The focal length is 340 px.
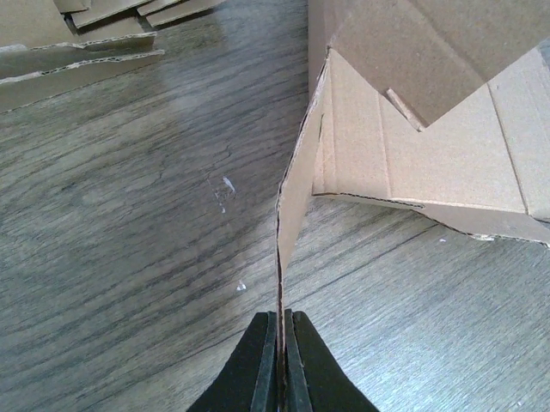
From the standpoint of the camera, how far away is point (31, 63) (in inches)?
6.21

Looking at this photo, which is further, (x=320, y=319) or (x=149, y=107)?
(x=149, y=107)

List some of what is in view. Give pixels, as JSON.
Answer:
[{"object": "box", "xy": [430, 146]}]

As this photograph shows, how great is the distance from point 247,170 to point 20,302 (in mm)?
144

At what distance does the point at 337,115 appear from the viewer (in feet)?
0.63

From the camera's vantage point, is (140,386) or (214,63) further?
(214,63)

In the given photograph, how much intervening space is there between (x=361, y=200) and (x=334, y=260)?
40 millimetres

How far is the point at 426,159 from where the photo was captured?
0.22 meters

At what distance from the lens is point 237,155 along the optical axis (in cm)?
21.8

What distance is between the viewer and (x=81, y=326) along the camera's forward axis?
0.18 meters

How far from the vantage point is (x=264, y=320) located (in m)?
0.08

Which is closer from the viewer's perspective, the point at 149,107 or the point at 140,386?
the point at 140,386

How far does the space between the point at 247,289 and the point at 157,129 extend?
0.12m

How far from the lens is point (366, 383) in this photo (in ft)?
0.61

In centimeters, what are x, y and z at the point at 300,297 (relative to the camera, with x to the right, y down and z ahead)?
(1.3, 5.2, 19.7)

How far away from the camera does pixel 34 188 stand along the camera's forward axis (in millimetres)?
195

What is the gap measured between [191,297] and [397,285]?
0.12m

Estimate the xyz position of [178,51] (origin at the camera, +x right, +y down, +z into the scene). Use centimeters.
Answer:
(-7.1, -11.1, 23.6)
